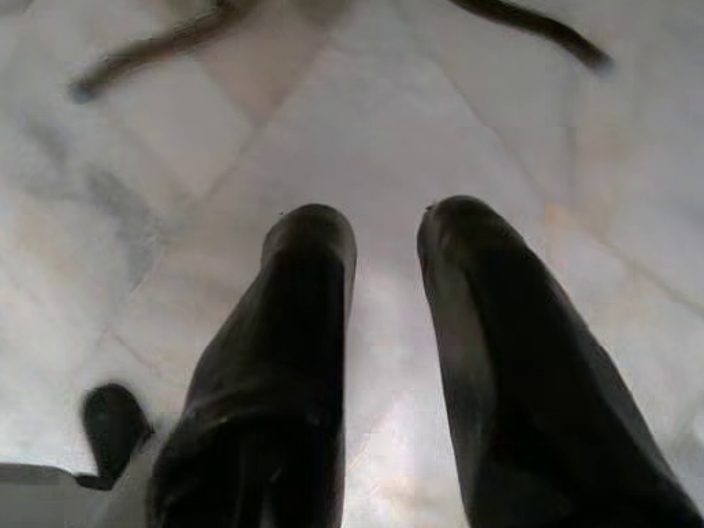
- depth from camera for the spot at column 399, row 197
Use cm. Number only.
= 67.6
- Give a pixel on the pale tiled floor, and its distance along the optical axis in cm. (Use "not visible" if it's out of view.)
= column 343, row 115, 68.4 cm
